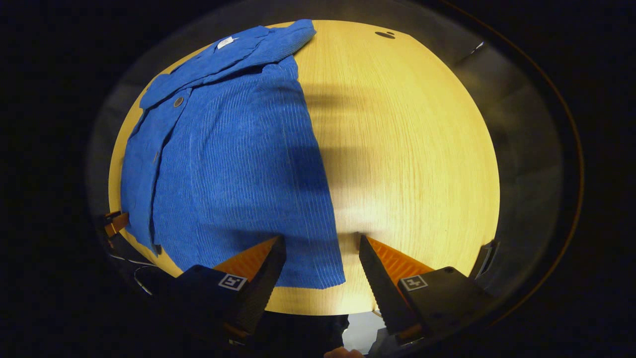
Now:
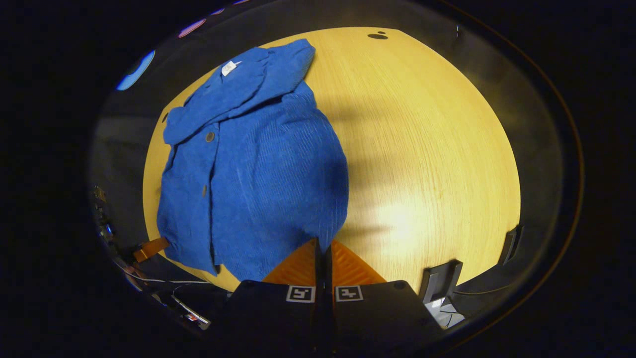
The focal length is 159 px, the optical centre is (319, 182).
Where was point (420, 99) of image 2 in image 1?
[411, 95]
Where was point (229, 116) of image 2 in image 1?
[204, 81]
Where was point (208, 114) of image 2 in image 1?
[186, 80]
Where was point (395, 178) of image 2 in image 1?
[371, 168]
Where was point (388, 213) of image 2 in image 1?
[358, 208]
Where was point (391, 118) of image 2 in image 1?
[377, 105]
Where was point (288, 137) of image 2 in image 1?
[256, 105]
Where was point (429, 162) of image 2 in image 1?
[411, 157]
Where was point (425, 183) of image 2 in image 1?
[405, 179]
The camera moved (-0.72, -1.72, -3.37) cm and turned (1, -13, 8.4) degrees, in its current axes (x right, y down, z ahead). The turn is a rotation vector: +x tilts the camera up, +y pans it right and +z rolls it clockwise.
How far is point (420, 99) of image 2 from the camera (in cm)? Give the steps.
In image 1: (411, 95)
Lens distortion: too large to triangulate
Estimated depth ≈ 16.9 cm
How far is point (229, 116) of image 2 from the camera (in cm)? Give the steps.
In image 1: (204, 81)
Lens distortion: too large to triangulate
Estimated depth ≈ 20.6 cm
